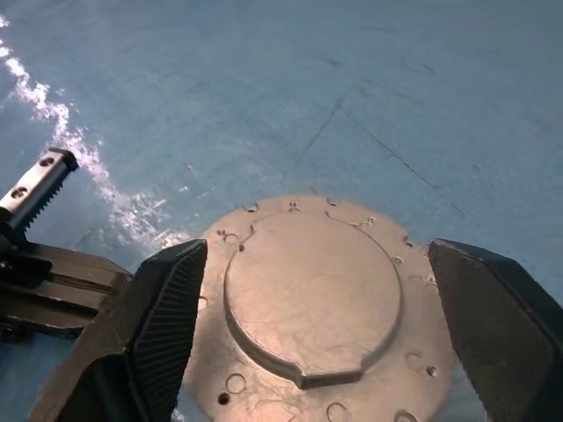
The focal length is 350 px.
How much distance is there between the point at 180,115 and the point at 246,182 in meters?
0.094

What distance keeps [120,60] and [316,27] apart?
189mm

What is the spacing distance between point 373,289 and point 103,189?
191mm

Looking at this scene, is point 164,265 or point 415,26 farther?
point 415,26

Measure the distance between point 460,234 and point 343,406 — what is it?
0.416 feet

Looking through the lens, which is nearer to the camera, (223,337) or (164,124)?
(223,337)

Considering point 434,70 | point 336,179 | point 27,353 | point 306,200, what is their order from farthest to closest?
1. point 434,70
2. point 336,179
3. point 27,353
4. point 306,200

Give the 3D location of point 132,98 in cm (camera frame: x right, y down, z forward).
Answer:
(-12.1, -9.5, 28.9)

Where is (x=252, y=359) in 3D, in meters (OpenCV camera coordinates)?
(-0.007, 0.040, 0.092)

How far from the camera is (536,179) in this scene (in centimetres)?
19.2

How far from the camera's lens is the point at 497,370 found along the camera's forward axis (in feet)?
0.232

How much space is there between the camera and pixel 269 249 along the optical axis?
10.5cm

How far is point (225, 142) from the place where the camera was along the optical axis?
23.9 centimetres

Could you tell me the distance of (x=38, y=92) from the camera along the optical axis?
1.016 feet

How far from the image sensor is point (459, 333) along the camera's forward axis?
83 millimetres

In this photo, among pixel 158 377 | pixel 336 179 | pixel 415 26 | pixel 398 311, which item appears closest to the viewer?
pixel 158 377

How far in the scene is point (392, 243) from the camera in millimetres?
112

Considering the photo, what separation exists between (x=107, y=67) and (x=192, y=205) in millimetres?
210

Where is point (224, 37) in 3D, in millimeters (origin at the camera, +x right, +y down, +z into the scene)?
(-51, -168, 334)

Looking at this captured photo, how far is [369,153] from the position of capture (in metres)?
0.218

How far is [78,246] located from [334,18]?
298 mm

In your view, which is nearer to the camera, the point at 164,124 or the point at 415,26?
the point at 164,124

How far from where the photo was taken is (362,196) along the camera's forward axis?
0.198 m
